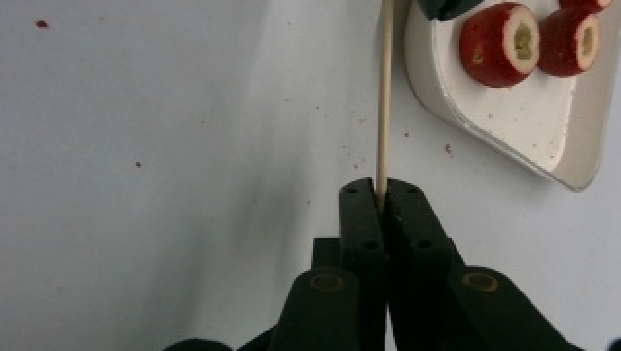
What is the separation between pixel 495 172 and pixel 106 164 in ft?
0.517

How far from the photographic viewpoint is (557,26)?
18.4 centimetres

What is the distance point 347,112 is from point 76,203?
7.8cm

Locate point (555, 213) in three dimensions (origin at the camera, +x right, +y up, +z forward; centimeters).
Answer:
(13.7, -2.1, 22.5)

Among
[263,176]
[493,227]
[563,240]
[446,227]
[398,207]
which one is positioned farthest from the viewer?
[563,240]

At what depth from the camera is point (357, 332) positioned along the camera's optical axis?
0.194ft

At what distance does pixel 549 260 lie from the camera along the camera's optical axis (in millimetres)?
225

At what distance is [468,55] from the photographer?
0.513 ft

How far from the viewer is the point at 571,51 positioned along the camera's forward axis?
18.1 cm

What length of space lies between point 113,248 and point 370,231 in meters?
0.058

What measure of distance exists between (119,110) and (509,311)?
86 mm

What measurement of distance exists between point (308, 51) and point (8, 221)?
83 millimetres

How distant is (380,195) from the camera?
92 millimetres

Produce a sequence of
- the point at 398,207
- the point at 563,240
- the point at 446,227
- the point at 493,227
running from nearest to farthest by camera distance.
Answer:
the point at 398,207
the point at 446,227
the point at 493,227
the point at 563,240

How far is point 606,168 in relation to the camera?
0.874 ft

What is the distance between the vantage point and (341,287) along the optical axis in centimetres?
6.5

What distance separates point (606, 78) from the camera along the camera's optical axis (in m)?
0.219

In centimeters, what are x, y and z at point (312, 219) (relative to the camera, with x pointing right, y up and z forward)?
(0.1, -1.3, 12.8)

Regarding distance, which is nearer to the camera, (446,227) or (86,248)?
(86,248)

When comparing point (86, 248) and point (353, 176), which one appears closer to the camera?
point (86, 248)

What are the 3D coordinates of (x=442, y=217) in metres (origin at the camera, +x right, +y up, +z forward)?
(0.053, -0.017, 0.166)

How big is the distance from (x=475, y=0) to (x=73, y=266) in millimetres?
96

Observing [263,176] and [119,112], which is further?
[263,176]
